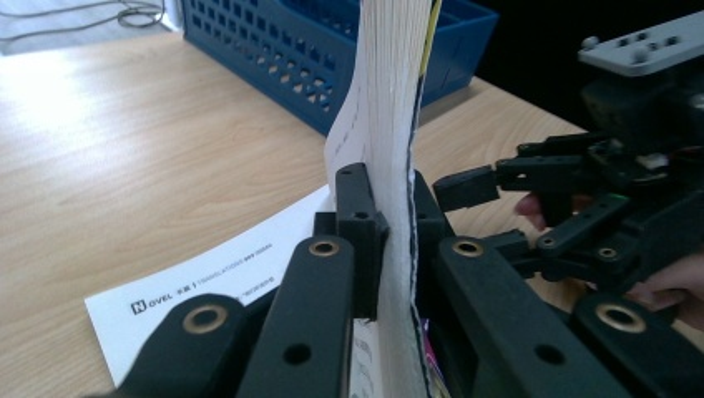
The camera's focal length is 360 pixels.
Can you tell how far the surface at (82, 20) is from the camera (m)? It's about 1.698 meters away.
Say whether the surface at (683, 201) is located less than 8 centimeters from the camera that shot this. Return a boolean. False
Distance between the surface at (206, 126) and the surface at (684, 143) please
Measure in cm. Approximately 31.0 centimeters.
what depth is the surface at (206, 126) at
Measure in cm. About 30.6 centimeters.
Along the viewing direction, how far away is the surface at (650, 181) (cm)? Close to 16.1 centimeters.
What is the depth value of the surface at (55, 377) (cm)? Depth: 15.8 centimeters.
